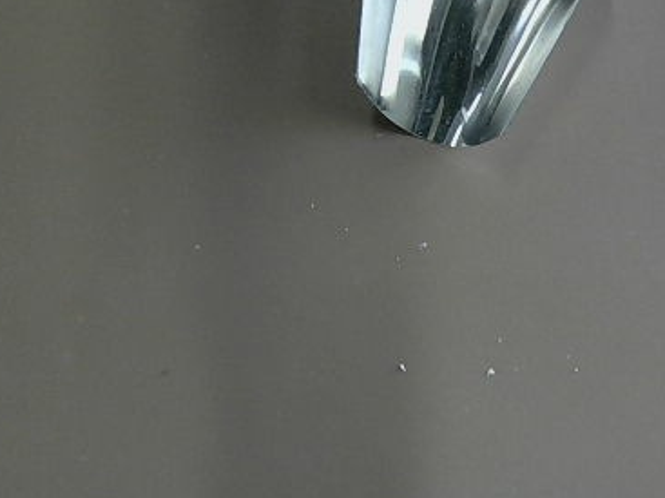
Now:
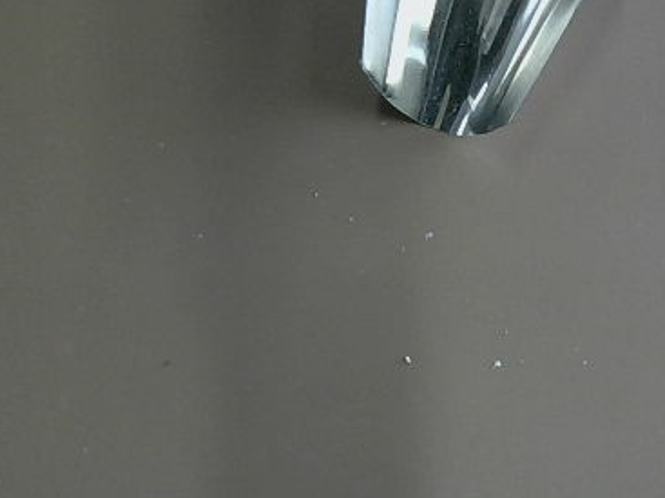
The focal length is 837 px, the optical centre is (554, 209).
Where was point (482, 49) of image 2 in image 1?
[475, 62]
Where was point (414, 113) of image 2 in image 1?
[407, 125]
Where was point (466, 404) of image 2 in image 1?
[460, 411]
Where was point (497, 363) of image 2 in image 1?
[490, 371]
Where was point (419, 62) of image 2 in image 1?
[413, 75]
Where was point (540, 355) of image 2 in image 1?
[533, 362]
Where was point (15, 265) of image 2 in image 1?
[15, 275]
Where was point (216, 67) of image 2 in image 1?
[214, 81]
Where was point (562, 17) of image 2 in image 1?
[553, 31]
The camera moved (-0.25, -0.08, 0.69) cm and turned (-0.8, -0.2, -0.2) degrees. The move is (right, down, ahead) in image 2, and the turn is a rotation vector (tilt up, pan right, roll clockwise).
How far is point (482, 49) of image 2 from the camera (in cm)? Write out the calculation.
Match in image 1: (475, 62)
Lens distortion: small
Without the rotation = (475, 62) rotated by (0.8, 0.2, 0.2) degrees = (478, 50)
Shift in x = 478 − 482 = -4 px, too small to triangulate
Estimated depth ≈ 35.2 cm
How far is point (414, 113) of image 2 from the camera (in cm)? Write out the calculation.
Match in image 1: (407, 125)
Lens distortion: small
Without the rotation = (407, 125) rotated by (0.8, 0.2, 0.2) degrees = (410, 113)
Shift in x = 410 − 414 = -4 px, too small to triangulate
Estimated depth ≈ 36.0 cm
